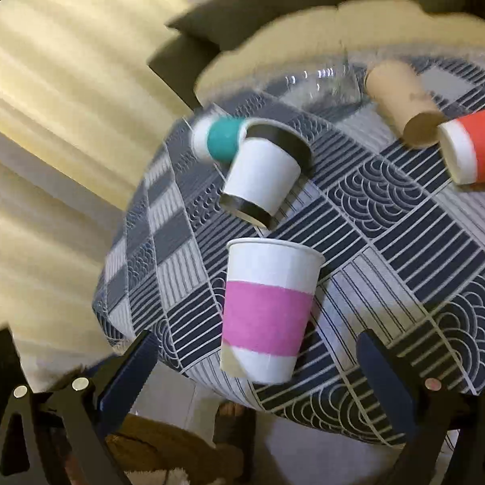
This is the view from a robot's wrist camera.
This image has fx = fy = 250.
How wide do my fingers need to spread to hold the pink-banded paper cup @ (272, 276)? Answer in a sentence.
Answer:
In reality, the pink-banded paper cup @ (272, 276) is 5.8 centimeters wide.
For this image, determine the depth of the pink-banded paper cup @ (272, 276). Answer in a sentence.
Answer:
From the viewpoint of this photo, the pink-banded paper cup @ (272, 276) is 15.1 centimeters away.
